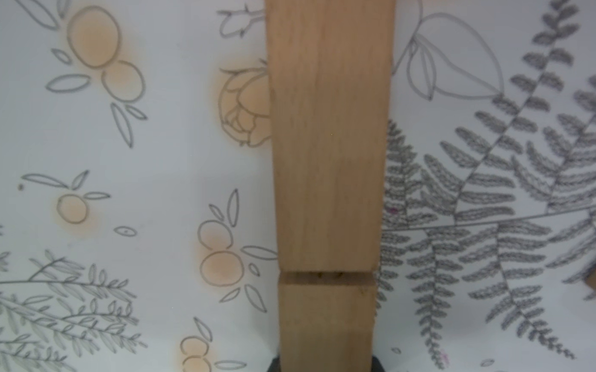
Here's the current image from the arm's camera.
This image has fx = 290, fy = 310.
1. Measure the tan block near (326, 319) to point (74, 209), straight line. In inches, please. Just the number.
3.0
2. How far would I have to move to get from point (281, 365) to point (350, 328) in a straight line, in inches? Just the number.
0.9
3. Report the point-to-point distance between point (454, 177) and point (406, 151). In inches, please. Just the number.
0.6
4. Give the depth of point (281, 365) relative to the camera. In inches, please. Just the number.
3.0
5. Guess how far the tan block near (326, 319) is from the lens. In inches, please. Just the number.
2.8
